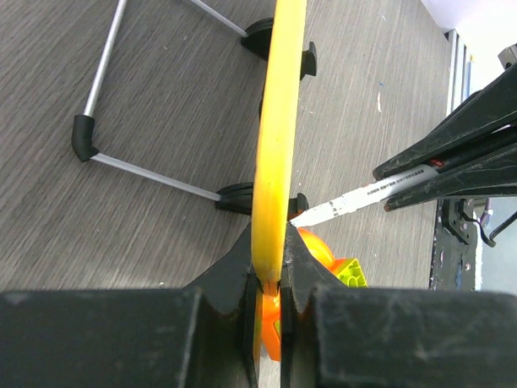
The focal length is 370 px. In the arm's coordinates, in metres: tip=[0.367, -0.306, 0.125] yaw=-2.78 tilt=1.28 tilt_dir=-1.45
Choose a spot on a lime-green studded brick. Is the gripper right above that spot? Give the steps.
Lime-green studded brick: pixel (348, 271)
Spot straight below the gripper: (164, 258)
Offset right in the picture ≈ 0.146 m
Offset up in the picture ≈ -0.001 m
Picture right, in the arm's axes = (cos(yaw), sin(yaw)) = (cos(-2.78), sin(-2.78)) = (-0.935, -0.354)
Picture up, in the arm's axes = (-sin(yaw), cos(yaw)) = (0.354, -0.935)
Move = offset right × picture right + offset up × picture up = 0.146 × (-0.935, -0.354) + (-0.001) × (0.354, -0.935) = (-0.137, -0.051) m
Goal = tip + move = (0.367, -0.306) + (-0.137, -0.051) = (0.230, -0.357) m
Distance to move = √((-0.137)² + (-0.051)²) = 0.146 m
Lined up (within 0.02 m)? 0.146 ≥ 0.02, so no
